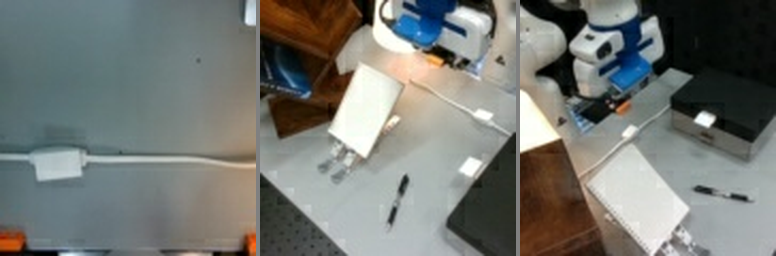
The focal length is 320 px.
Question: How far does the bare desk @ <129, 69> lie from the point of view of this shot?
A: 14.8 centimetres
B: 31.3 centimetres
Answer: B

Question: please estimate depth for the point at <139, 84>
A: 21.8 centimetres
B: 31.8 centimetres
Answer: B

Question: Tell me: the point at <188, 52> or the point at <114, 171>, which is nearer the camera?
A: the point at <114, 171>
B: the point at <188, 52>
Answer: B

